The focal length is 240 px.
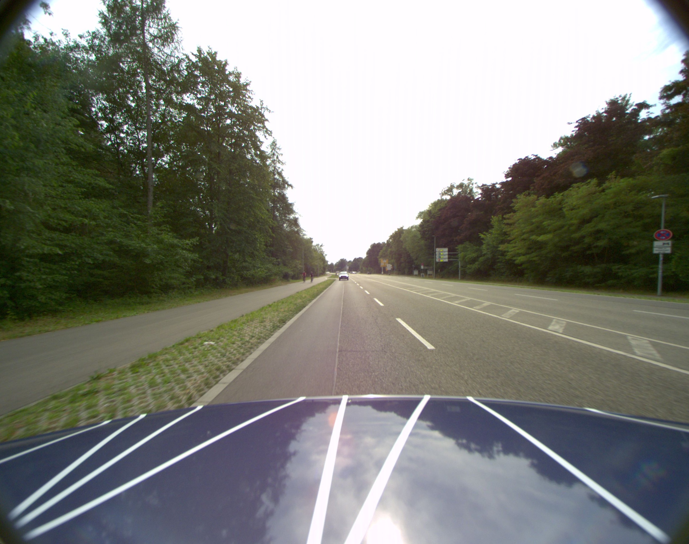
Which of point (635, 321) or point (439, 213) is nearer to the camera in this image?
point (635, 321)

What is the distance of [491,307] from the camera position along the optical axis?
10.1m

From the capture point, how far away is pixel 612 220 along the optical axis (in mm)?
14822

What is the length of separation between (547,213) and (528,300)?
11.8 m

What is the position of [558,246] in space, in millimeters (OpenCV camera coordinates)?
(18098, -2424, 20642)

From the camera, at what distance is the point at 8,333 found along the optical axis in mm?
6306

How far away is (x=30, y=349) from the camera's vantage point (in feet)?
17.4

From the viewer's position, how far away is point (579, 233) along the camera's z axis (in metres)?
16.3

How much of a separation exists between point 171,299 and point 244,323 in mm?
7942

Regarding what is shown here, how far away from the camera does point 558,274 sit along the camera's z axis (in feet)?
66.9

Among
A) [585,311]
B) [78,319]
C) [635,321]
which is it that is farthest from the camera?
[585,311]

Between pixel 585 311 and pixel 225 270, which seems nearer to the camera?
pixel 585 311

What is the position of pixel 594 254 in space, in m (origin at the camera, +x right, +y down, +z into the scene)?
(19.06, -1.56, 18.54)

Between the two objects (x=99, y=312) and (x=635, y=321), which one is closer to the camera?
(x=635, y=321)

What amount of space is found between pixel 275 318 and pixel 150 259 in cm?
671

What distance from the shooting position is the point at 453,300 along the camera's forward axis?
12687 mm

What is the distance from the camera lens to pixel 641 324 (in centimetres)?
673

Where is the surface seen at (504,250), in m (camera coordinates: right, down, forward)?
(16.28, -2.51, 24.78)

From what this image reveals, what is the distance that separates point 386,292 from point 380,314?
9.15m

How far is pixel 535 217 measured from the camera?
67.7 feet

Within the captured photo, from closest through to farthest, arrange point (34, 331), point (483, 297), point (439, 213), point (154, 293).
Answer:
1. point (34, 331)
2. point (154, 293)
3. point (483, 297)
4. point (439, 213)

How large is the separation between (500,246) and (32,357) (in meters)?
34.3

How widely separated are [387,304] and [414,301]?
1845 millimetres
